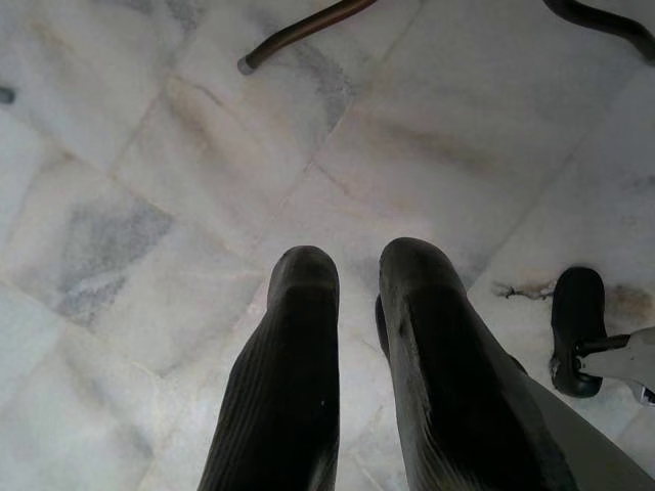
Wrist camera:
What's the range from the camera to the point at column 117, row 247? Answer: 70.4 cm.
What's the depth of the point at column 511, row 326 in this frame? Answer: 64.9 cm.
how far apart the marble floor at column 122, row 205 and the point at column 55, row 223 Answer: 12.5 cm.
The point at column 55, row 223: more than 100 cm from the lens or not? Yes or no? Answer: No.
How much distance separates the camera from the marble floor at column 122, row 205? Answer: 70.2 cm.
Distance from the point at column 511, row 326 to the point at column 567, row 186? Answer: 23.1 cm.
how far the point at column 494, row 88 from the point at column 104, row 109 Answer: 63.5 cm.
Estimate depth: the point at column 567, row 186. Answer: 63.7 cm.
